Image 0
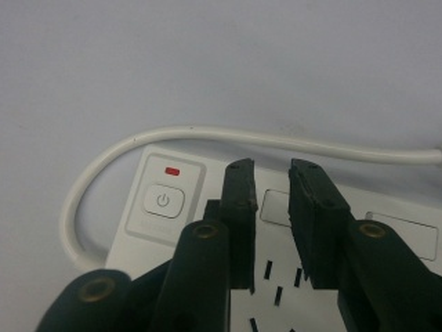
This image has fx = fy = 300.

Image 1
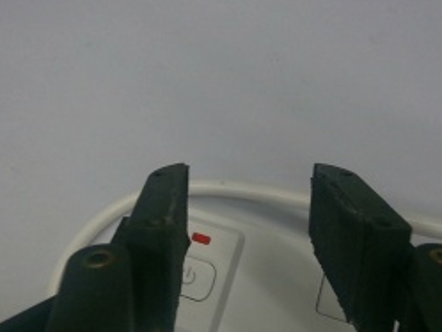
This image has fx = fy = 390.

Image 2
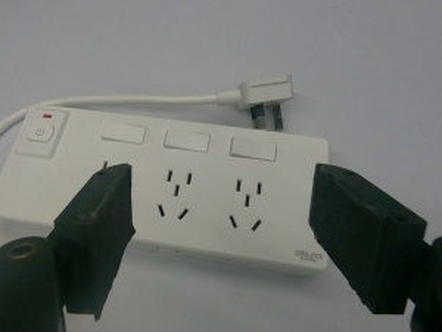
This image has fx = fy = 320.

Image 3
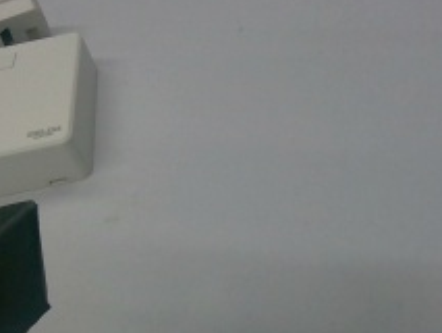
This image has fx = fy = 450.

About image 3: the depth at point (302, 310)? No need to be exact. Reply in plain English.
Maybe 0.16 metres.

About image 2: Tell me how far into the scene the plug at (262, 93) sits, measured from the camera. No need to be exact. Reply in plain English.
I'd estimate 0.22 metres.

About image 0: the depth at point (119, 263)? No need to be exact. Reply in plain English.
Approximately 0.13 metres.

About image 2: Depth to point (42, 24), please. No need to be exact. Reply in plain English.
0.29 metres, roughly.

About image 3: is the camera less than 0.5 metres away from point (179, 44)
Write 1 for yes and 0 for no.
1

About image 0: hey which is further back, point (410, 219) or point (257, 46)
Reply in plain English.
My answer is point (257, 46).

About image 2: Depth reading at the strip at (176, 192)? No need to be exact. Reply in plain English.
Its depth is about 0.20 metres.

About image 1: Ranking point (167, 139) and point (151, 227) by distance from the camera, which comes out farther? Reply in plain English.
Point (167, 139).

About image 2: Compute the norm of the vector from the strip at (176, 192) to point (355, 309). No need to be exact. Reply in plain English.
I get 0.13 metres.

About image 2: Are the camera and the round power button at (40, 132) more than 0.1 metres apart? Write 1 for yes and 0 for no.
1

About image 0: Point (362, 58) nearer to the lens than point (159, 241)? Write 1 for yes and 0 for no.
0

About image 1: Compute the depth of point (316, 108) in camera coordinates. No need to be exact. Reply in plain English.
0.18 metres, roughly.

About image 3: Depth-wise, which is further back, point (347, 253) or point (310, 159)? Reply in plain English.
Farther: point (310, 159)

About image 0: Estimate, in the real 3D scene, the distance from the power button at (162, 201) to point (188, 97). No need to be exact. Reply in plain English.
They're about 0.07 metres apart.

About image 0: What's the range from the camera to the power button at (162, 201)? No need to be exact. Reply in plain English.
Depth: 0.14 metres.

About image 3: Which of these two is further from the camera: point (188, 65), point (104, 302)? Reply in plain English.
The more distant is point (188, 65).

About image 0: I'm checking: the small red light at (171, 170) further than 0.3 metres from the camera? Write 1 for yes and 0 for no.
0

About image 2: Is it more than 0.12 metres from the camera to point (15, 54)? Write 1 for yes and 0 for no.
1

